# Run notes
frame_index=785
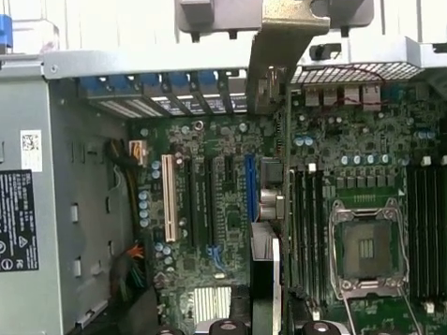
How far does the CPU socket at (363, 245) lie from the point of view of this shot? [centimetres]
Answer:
36 cm
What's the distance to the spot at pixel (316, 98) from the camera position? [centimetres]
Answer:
36 cm
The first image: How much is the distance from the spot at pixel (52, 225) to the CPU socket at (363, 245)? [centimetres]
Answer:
28 cm
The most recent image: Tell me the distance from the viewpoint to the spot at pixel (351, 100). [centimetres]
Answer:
31 cm
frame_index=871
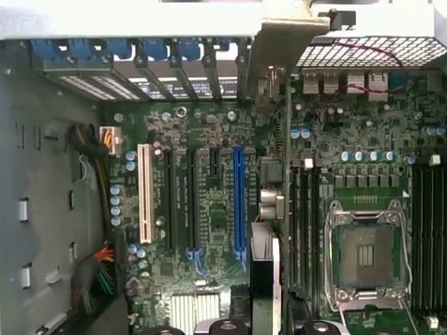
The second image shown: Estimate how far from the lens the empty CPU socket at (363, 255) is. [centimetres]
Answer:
33 cm
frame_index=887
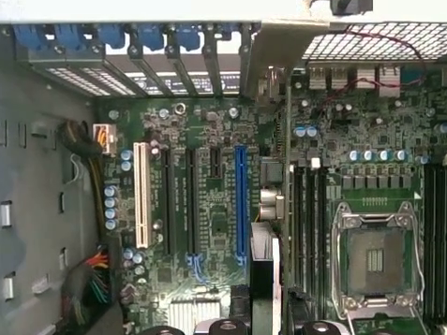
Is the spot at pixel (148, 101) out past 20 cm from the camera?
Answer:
Yes
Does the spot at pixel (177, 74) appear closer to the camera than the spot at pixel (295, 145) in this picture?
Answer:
Yes
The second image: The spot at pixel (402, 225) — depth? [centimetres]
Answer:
32 cm
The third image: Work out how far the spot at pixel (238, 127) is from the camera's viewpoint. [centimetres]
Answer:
31 cm
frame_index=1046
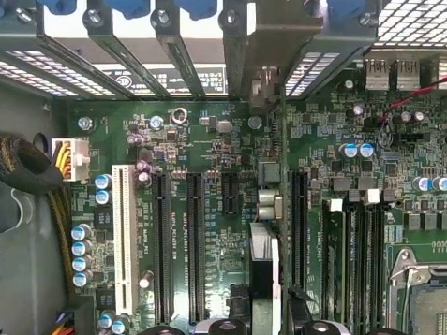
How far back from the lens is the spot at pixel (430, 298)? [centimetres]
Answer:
22 cm
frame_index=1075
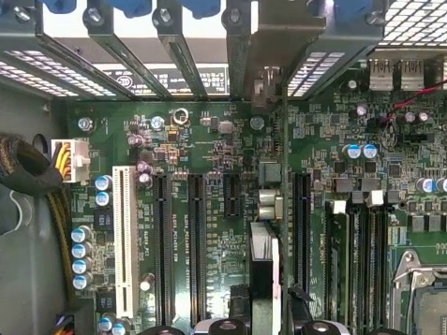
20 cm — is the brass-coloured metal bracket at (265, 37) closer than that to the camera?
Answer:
Yes
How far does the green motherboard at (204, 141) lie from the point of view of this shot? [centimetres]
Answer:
22 cm
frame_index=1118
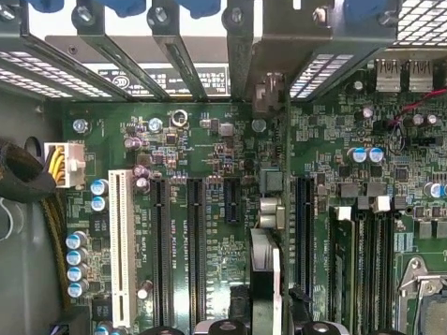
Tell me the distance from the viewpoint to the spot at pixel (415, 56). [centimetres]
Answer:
18 cm
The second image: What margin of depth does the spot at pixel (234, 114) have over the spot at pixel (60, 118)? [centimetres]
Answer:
7 cm
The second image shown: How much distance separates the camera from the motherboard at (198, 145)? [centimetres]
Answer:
33 cm
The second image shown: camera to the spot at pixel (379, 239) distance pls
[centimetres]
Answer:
33 cm
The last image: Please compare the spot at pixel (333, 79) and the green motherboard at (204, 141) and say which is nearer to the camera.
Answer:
The spot at pixel (333, 79)
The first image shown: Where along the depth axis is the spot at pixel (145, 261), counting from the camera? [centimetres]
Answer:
36 cm
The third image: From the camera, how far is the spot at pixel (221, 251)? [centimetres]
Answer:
31 cm
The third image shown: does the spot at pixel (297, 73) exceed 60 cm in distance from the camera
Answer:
No
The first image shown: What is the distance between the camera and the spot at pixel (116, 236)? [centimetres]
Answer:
34 cm
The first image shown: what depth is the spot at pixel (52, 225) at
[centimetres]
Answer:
24 cm
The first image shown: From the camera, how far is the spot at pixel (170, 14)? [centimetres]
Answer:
40 cm
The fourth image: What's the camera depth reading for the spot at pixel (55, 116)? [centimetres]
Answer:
22 cm
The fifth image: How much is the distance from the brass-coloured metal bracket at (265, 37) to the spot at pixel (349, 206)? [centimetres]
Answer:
13 cm
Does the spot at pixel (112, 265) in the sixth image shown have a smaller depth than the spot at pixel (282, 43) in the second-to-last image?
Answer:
No
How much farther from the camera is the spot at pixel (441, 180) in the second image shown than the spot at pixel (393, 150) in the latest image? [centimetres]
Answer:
12 cm
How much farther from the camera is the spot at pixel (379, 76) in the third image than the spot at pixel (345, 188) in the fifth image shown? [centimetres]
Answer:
7 cm
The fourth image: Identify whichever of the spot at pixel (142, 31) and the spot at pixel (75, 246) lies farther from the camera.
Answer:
The spot at pixel (75, 246)
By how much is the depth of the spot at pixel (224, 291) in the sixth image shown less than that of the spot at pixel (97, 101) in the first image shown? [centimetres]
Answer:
8 cm
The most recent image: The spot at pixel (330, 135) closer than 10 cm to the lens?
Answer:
No
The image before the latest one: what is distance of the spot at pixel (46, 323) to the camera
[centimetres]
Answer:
20 cm
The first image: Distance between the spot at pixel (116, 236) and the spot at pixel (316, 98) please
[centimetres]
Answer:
23 cm
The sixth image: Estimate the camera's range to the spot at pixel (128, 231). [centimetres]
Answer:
20 cm
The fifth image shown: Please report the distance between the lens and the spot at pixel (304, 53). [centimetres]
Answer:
13 cm
